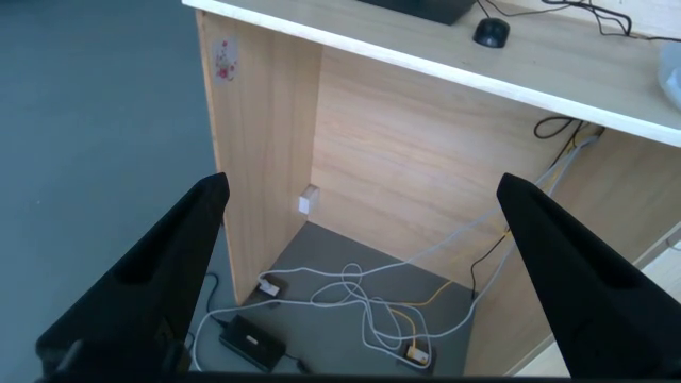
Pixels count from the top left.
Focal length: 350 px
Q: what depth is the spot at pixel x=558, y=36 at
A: 59.5 centimetres
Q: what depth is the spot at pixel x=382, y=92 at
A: 104.9 centimetres
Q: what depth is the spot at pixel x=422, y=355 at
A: 117.2 centimetres
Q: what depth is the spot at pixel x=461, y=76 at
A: 46.2 centimetres
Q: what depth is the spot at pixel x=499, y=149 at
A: 102.1 centimetres
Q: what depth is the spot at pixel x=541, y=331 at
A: 77.8 centimetres
